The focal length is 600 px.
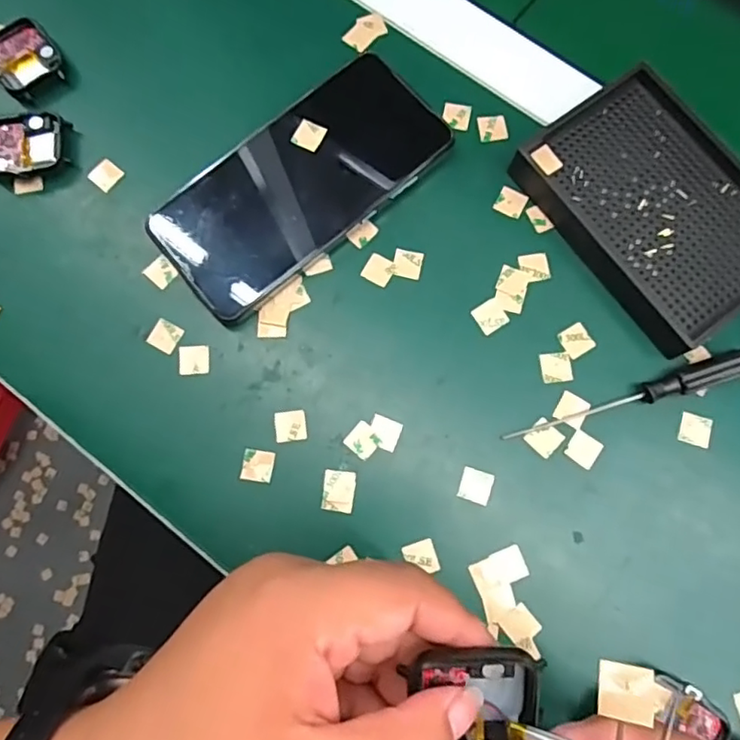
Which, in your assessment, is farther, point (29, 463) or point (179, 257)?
point (29, 463)

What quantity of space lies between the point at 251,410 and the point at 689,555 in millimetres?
229

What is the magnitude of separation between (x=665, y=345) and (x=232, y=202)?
24.2cm

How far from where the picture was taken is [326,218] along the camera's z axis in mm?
320

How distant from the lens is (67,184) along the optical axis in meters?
0.340

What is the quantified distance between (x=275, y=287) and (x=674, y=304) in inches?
8.19

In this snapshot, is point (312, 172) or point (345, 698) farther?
point (312, 172)

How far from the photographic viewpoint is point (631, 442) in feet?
1.000

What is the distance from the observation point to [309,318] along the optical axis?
0.319 m

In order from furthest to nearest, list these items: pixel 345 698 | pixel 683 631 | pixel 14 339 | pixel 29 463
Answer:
1. pixel 29 463
2. pixel 14 339
3. pixel 683 631
4. pixel 345 698

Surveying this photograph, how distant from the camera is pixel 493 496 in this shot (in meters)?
0.303

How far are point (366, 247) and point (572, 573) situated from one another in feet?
0.649

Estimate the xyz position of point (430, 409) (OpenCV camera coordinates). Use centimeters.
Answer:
(3.1, 2.0, 31.1)

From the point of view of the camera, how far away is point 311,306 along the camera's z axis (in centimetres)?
32.0

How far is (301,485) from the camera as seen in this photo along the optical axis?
0.302m

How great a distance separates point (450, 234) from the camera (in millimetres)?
328

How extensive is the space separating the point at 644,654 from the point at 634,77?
0.973 feet

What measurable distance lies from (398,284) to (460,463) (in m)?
0.100

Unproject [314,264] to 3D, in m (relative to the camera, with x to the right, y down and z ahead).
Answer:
(-0.030, -0.057, 0.323)

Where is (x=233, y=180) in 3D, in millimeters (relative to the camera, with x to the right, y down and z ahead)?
(-74, -103, 320)

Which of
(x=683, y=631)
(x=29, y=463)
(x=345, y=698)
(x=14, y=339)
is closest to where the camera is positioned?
(x=345, y=698)

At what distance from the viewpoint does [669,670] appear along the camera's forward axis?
0.923 feet

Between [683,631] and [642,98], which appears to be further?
[642,98]
